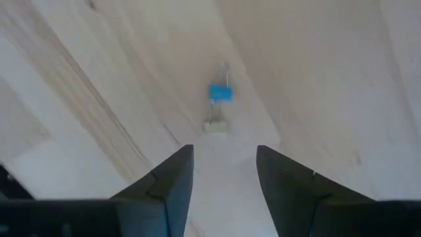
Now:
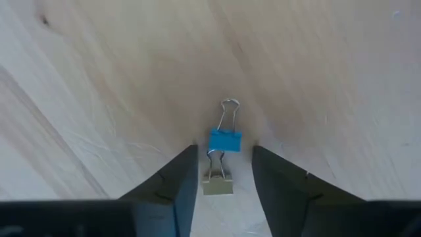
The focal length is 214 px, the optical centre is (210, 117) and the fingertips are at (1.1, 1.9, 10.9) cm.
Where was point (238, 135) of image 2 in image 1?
[230, 89]
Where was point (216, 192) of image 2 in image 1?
[214, 131]
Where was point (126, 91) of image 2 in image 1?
[148, 55]
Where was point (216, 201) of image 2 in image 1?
[215, 138]
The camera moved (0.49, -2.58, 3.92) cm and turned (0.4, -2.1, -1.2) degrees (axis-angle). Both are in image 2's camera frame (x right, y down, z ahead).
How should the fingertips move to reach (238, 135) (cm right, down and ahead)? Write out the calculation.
Match in image 1: (230, 89)
Lens distortion: small
With the camera's turn undone = (230, 89) rotated by (-0.4, 2.1, 1.2) degrees = (238, 91)
Parallax in y = 91 - 135 = -44 px
Pixels from centre = 91 - 117 = -26 px
Depth = (focal length * move down - pixels from centre * move ahead) / parallax = (214 * (-2.58) - (-26) * 3.92) / (-44) = (-552.12 - (-101.92)) / (-44) = -450.2 / (-44) = 10.2 cm
Right of the camera = (x - centre x) * depth / focal length = (238 - 210) * 10.2 / 214 = 1.3 cm
Down from the camera = (y - centre y) * depth / focal length = (135 - 117) * 10.2 / 214 = 0.9 cm
Offset = (right, down, depth) - fingertips = (1.3, 0.9, 10.2) - (1.1, 1.9, 10.9) = (0.2, -1.0, -0.7) cm
Is that point where the fingertips would close? maybe
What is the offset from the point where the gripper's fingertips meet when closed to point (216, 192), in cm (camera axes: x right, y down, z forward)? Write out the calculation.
Match in image 1: (214, 131)
Lens distortion: small
With the camera's turn undone = (214, 131) rotated by (-0.4, 2.1, 1.2) degrees = (222, 133)
Parallax in y = 133 - 192 = -59 px
Pixels from centre = 133 - 117 = 16 px
Depth = (focal length * move down - pixels from centre * move ahead) / parallax = (214 * (-2.58) - 16 * 3.92) / (-59) = (-552.12 - 62.72) / (-59) = -614.84 / (-59) = 10.4 cm
Right of the camera = (x - centre x) * depth / focal length = (216 - 210) * 10.4 / 214 = 0.3 cm
Down from the camera = (y - centre y) * depth / focal length = (192 - 117) * 10.4 / 214 = 3.6 cm
Offset = (right, down, depth) - fingertips = (0.3, 3.6, 10.4) - (1.1, 1.9, 10.9) = (-0.8, 1.7, -0.5) cm
Is that point where the fingertips would close? maybe
